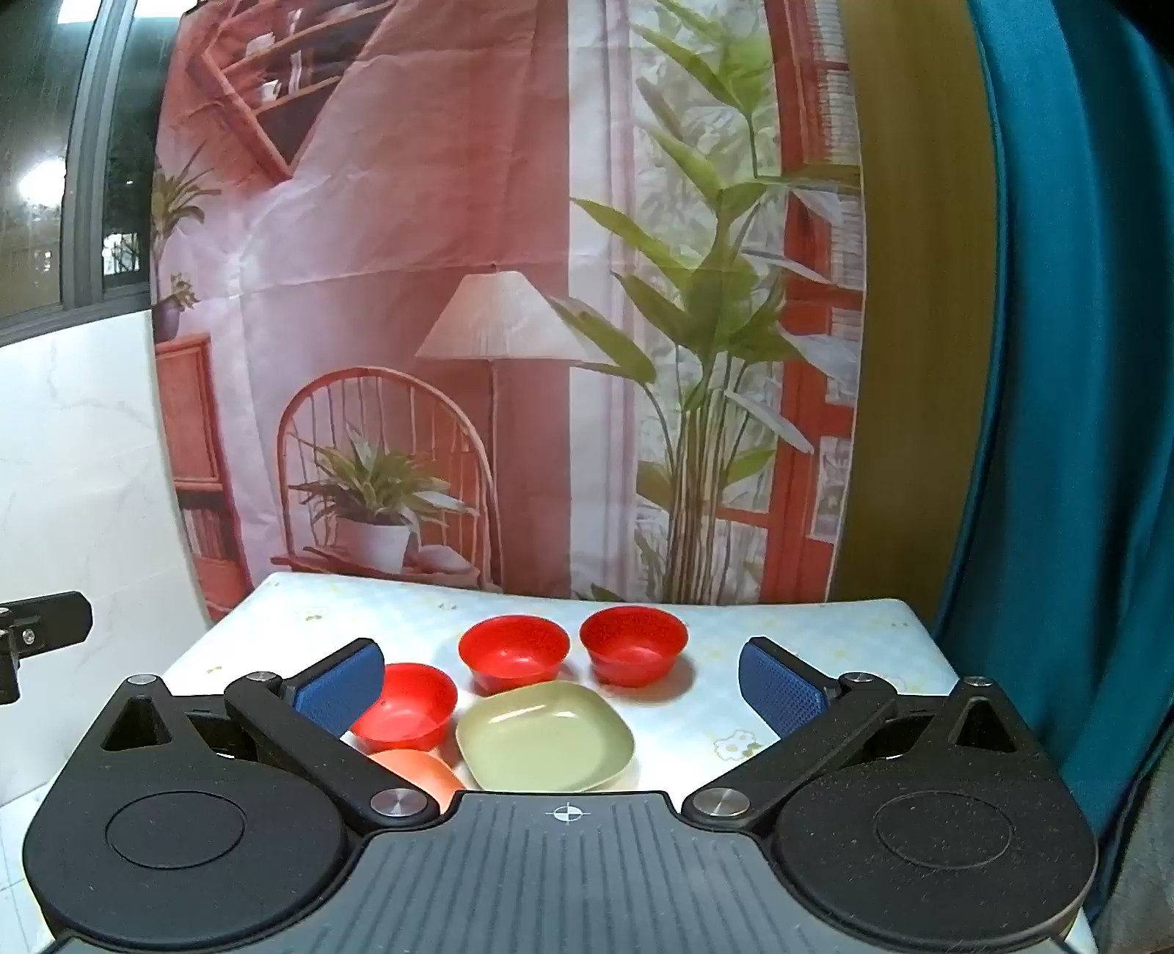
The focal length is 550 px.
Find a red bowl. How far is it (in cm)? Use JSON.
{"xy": [613, 630], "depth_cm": 63.4}
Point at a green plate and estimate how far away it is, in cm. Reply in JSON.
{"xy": [548, 737], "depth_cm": 49.9}
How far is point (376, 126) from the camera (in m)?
0.65
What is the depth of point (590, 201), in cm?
64.0
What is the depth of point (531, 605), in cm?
75.7
